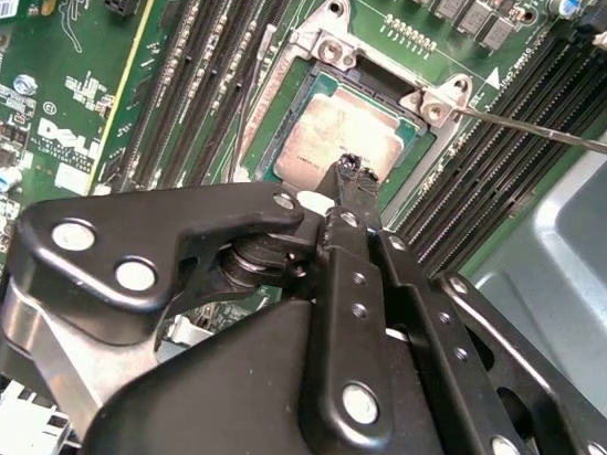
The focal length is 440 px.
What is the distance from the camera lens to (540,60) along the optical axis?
0.155 meters

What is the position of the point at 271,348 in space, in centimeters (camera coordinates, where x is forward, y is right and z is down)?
(7.4, -0.5, 2.0)

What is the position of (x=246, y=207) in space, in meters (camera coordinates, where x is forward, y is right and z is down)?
(0.103, -0.013, -0.005)

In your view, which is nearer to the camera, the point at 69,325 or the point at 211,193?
the point at 69,325

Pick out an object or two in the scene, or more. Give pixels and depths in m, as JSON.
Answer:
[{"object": "cpu", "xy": [322, 135], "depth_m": 0.170}]

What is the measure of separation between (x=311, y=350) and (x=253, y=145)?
122 millimetres

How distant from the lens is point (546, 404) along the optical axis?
0.093 meters

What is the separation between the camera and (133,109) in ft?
0.526

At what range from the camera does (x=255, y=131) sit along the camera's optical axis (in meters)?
0.178

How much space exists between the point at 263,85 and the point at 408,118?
0.190ft

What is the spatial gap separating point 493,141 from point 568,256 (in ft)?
0.179

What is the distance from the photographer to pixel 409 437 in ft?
0.229

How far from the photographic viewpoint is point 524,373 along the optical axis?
0.099 meters

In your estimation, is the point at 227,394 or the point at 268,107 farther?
the point at 268,107

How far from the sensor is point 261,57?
16.2cm

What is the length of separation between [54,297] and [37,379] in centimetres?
2.0

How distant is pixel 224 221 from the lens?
0.311 ft

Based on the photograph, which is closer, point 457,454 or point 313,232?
point 457,454
